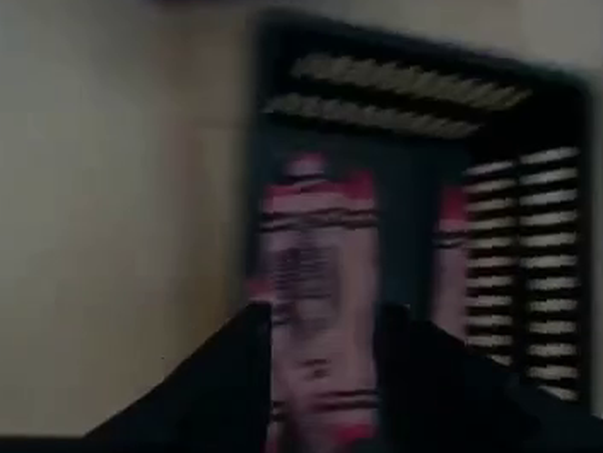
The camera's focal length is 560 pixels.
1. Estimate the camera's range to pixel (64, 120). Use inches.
Roughly 7 in
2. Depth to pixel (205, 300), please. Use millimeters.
Roughly 180 mm
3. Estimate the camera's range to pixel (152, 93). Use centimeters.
Roughly 18 cm
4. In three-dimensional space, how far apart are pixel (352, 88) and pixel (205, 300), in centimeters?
Roughly 8 cm
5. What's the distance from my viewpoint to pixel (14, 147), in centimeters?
Roughly 16 cm
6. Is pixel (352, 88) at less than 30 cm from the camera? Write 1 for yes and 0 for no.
1
